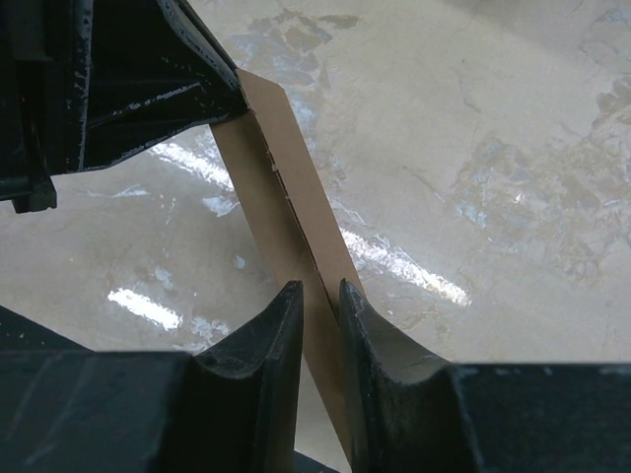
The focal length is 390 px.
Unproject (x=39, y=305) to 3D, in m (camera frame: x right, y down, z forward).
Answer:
(-0.214, 0.048, 0.289)

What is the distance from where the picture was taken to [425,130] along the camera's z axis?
32.2 cm

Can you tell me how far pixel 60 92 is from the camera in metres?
0.098

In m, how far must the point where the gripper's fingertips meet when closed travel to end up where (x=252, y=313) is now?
0.161

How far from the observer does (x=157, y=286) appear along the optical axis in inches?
11.63

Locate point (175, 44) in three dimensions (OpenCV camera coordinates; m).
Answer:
(-0.046, -0.062, 0.120)

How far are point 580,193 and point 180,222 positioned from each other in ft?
1.081

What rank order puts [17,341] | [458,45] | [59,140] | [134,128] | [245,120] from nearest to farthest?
[59,140], [134,128], [245,120], [17,341], [458,45]

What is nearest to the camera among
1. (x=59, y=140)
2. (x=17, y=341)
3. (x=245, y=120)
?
(x=59, y=140)

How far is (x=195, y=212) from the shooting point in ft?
0.995

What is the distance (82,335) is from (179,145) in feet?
0.535

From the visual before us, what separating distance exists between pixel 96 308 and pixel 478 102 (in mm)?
350

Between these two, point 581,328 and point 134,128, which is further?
point 581,328

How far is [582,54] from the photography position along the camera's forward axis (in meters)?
0.338

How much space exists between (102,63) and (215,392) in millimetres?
113

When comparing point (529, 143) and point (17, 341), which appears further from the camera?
point (529, 143)

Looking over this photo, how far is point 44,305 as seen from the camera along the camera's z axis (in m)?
0.289

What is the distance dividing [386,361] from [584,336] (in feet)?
1.029

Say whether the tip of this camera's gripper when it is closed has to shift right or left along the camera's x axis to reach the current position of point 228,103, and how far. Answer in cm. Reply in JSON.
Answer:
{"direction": "left", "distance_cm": 3.8}

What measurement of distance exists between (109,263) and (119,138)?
19.0 centimetres

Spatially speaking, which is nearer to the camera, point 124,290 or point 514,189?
point 124,290

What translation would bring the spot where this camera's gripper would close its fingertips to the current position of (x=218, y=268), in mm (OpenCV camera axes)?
(-80, 2, 150)

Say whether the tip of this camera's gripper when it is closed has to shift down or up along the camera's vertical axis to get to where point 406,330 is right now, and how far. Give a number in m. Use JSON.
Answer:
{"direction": "down", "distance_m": 0.051}

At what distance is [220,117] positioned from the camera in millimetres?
163

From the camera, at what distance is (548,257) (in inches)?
12.44

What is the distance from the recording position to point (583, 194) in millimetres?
324

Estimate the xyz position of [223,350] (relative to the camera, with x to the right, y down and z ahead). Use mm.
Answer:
(-21, 23, 81)
